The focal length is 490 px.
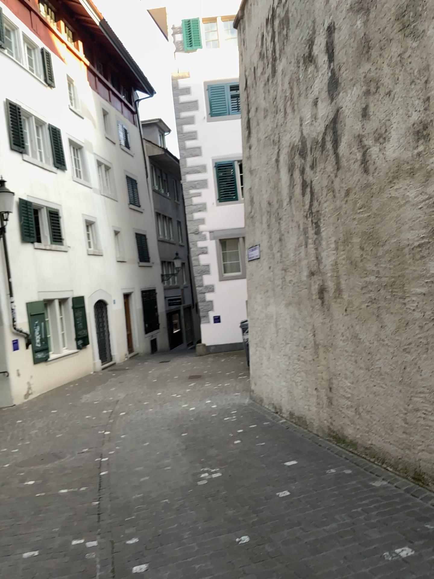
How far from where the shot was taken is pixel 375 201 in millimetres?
4023

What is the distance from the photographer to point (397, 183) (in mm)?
3662

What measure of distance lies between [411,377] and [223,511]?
1.78 m

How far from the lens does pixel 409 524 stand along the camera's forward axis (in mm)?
3121

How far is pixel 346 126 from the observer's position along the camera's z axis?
174 inches

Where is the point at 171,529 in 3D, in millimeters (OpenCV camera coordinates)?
(-329, 1830, 3613)

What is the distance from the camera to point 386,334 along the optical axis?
159 inches

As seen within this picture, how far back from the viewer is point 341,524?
3.24 m

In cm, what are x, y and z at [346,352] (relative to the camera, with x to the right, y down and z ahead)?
(131, 70, 490)

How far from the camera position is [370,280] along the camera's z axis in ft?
13.9

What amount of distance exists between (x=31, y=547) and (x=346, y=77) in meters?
4.63

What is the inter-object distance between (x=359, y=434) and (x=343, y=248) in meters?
1.80

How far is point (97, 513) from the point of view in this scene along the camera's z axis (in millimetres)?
4129

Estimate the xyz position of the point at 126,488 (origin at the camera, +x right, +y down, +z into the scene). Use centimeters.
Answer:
(-86, 198, 468)

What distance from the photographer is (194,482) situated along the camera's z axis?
4613 millimetres

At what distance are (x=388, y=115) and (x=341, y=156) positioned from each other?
2.85ft

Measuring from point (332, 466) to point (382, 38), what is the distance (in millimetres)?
3649
